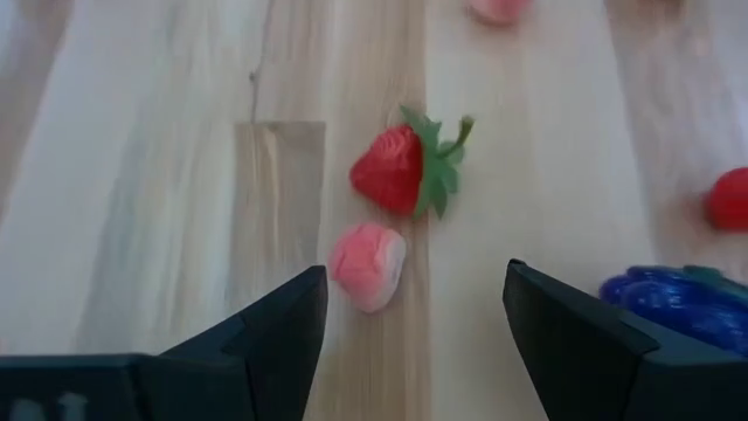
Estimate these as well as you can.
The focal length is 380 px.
To put a marker next to the red cherry at (728, 194) on the side nearest the strawberry at (403, 174), should it go on the right or left of the red cherry at (728, 194) in the photo?
=> left
In which direction, rightward or leftward from the camera, would a sideways sweep of the red cherry at (728, 194) bring it into contact with the strawberry at (403, 174)?
=> leftward
